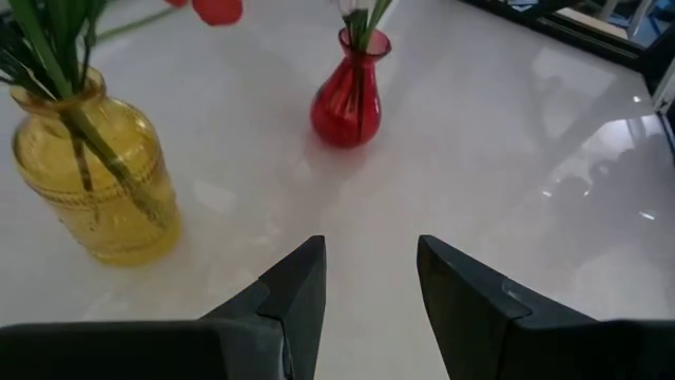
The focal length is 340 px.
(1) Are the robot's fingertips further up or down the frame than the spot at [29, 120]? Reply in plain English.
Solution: The robot's fingertips are further down in the frame.
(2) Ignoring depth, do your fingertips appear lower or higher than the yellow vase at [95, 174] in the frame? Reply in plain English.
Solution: In the frame, the fingertips appear lower than the yellow vase at [95, 174].
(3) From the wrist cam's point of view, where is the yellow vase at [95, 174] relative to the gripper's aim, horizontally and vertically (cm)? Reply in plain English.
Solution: 13.5 centimeters left and 0.6 centimeters up, then it's aligned.
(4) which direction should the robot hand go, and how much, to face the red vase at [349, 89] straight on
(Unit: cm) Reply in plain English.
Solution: It needs 0.3 centimeters left and 3.9 centimeters up.
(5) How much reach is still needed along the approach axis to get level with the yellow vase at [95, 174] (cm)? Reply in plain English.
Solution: Close to 6.8 centimeters.
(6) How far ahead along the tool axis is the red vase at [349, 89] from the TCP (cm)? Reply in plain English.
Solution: About 21.5 centimeters, forward only.
